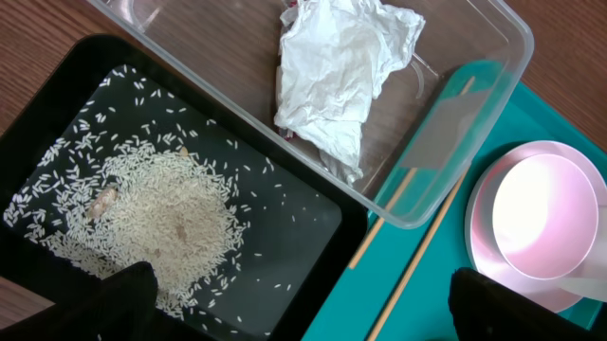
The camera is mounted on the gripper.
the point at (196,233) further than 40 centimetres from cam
No.
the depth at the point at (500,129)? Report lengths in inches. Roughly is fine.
13 inches.
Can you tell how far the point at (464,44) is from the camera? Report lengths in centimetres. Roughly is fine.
28 centimetres.
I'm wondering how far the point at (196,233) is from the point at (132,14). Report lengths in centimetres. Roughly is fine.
20 centimetres.
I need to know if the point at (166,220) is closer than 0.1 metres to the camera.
No.
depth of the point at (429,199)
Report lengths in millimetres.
218 millimetres.
